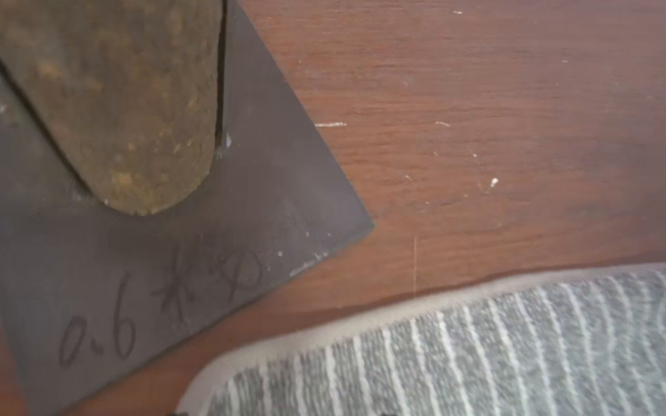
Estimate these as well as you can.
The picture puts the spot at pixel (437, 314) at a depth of 165 mm.
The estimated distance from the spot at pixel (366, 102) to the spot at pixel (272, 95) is 55 mm.
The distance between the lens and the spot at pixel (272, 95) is 187 mm.
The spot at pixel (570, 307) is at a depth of 179 mm.
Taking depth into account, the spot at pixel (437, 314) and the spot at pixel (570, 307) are 63 mm apart.
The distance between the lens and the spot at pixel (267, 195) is 163 mm.
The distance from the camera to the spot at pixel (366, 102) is 208 mm.
